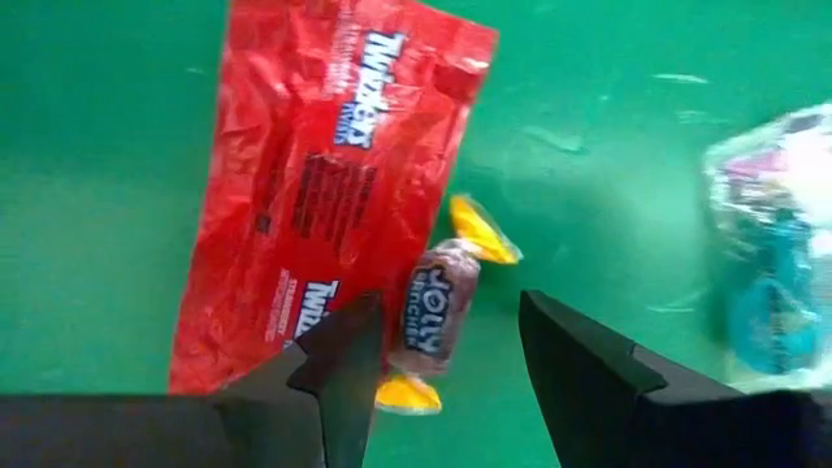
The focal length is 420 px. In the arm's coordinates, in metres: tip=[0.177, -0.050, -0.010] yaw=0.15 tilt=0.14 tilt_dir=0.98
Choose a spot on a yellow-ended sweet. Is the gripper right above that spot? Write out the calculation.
Yellow-ended sweet: at (436, 302)
Spot straight below the gripper: (457, 311)
Gap right in the picture ~ -0.006 m
Gap up in the picture ~ 0.007 m
Picture right, in the arm's axes = (cos(yaw), sin(yaw)) = (cos(0.15), sin(0.15)) = (0.989, 0.149)
Picture up, in the arm's axes = (-sin(yaw), cos(yaw)) = (-0.149, 0.989)
Move = gap right * picture right + gap up * picture up = -0.006 * (0.989, 0.149) + 0.007 * (-0.149, 0.989) = (-0.007, 0.006) m
Target = tip + move = (0.177, -0.050) + (-0.007, 0.006) = (0.170, -0.044) m
Distance to move = sqrt((-0.007)**2 + 0.006**2) = 0.009 m
Lined up (within 0.02 m)? 0.009 < 0.02, so yes
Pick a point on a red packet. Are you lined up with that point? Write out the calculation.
Red packet: at (325, 182)
Spot straight below the gripper: (457, 311)
Gap right in the picture ~ -0.030 m
Gap up in the picture ~ 0.035 m
Picture right, in the arm's axes = (cos(yaw), sin(yaw)) = (cos(0.15), sin(0.15)) = (0.989, 0.149)
Picture up, in the arm's axes = (-sin(yaw), cos(yaw)) = (-0.149, 0.989)
Move = gap right * picture right + gap up * picture up = -0.030 * (0.989, 0.149) + 0.035 * (-0.149, 0.989) = (-0.035, 0.030) m
Target = tip + move = (0.177, -0.050) + (-0.035, 0.030) = (0.142, -0.020) m
Distance to move = sqrt((-0.035)**2 + 0.030**2) = 0.046 m
Lined up (within 0.02 m)? 0.046 >= 0.02, so no
